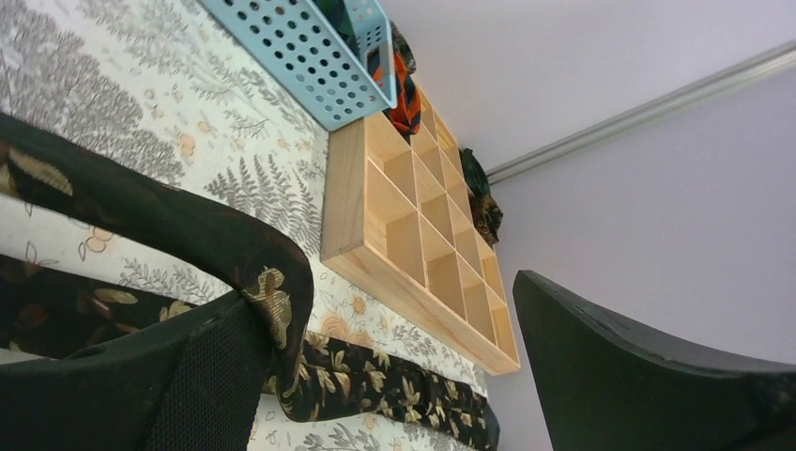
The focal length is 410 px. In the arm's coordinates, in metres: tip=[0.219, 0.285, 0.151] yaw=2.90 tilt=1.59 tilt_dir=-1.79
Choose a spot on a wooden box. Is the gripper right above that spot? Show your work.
Wooden box: pixel (405, 246)
Spot straight below the gripper: (151, 367)
Gap right in the picture ≈ 0.210 m
Gap up in the picture ≈ 0.217 m
Picture right, in the arm's axes = (cos(yaw), sin(yaw)) = (cos(2.90), sin(2.90)) = (-0.971, 0.239)
Picture up, in the arm's axes = (-sin(yaw), cos(yaw)) = (-0.239, -0.971)
Move = gap right × picture right + gap up × picture up = 0.210 × (-0.971, 0.239) + 0.217 × (-0.239, -0.971) = (-0.256, -0.161) m
Goal = tip + move = (0.219, 0.285) + (-0.256, -0.161) = (-0.037, 0.124) m
Length of the move = √((-0.256)² + (-0.161)²) = 0.302 m
Lined up (within 0.02 m)? 0.302 ≥ 0.02, so no
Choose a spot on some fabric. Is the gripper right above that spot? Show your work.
Fabric: pixel (332, 380)
Spot straight below the gripper: (151, 367)
Gap right in the picture ≈ 0.129 m
Gap up in the picture ≈ 0.035 m (measured parallel to the ground, though from here the point appears below the landing spot)
Picture right, in the arm's axes = (cos(yaw), sin(yaw)) = (cos(2.90), sin(2.90)) = (-0.971, 0.239)
Picture up, in the arm's axes = (-sin(yaw), cos(yaw)) = (-0.239, -0.971)
Move = gap right × picture right + gap up × picture up = 0.129 × (-0.971, 0.239) + 0.035 × (-0.239, -0.971) = (-0.134, -0.003) m
Goal = tip + move = (0.219, 0.285) + (-0.134, -0.003) = (0.085, 0.282) m
Length of the move = √((-0.134)² + (-0.003)²) = 0.134 m
Lined up (within 0.02 m)? 0.134 ≥ 0.02, so no
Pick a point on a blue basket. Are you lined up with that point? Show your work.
Blue basket: pixel (280, 28)
Spot straight below the gripper: (151, 367)
Gap right in the picture ≈ -0.034 m (measured parallel to the ground, though from here the point appears right of the landing spot)
Gap up in the picture ≈ 0.292 m
Picture right, in the arm's axes = (cos(yaw), sin(yaw)) = (cos(2.90), sin(2.90)) = (-0.971, 0.239)
Picture up, in the arm's axes = (-sin(yaw), cos(yaw)) = (-0.239, -0.971)
Move = gap right × picture right + gap up × picture up = -0.034 × (-0.971, 0.239) + 0.292 × (-0.239, -0.971) = (-0.037, -0.292) m
Goal = tip + move = (0.219, 0.285) + (-0.037, -0.292) = (0.182, -0.007) m
Length of the move = √((-0.037)² + (-0.292)²) = 0.294 m
Lined up (within 0.02 m)? 0.294 ≥ 0.02, so no
